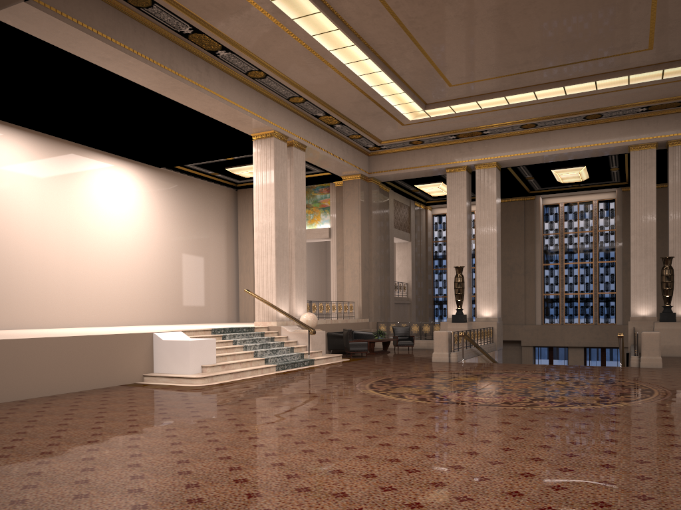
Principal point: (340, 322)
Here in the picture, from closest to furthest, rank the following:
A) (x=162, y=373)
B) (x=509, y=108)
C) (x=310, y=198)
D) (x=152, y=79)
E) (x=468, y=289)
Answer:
(x=162, y=373), (x=152, y=79), (x=509, y=108), (x=468, y=289), (x=310, y=198)

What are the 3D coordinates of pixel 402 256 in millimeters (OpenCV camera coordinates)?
(2773, -2957, 26410)

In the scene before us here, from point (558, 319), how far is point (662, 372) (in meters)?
14.1

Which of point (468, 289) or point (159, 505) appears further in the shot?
point (468, 289)

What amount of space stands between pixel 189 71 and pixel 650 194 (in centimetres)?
1373

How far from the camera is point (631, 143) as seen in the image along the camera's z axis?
702 inches

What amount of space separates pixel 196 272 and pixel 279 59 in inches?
389

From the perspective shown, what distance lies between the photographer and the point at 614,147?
712 inches

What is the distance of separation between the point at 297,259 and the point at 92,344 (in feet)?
25.8

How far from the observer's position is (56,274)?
1643 centimetres

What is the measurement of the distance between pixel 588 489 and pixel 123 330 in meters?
11.5

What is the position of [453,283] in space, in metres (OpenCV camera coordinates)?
(3.97, -1.34, 20.53)

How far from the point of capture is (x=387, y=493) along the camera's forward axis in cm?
424

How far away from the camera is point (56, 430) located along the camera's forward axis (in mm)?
6718

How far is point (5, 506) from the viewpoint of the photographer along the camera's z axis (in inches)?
160

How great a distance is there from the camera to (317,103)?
16481 millimetres

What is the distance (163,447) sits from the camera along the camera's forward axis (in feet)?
19.1

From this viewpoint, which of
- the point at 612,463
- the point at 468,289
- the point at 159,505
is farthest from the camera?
the point at 468,289

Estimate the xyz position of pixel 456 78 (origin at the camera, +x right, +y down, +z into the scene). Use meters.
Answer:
(3.05, -6.40, 15.38)

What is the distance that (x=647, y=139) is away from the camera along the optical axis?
1764cm

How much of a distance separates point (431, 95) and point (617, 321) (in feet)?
44.3

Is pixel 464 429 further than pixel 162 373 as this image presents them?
No

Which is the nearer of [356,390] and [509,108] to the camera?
[356,390]
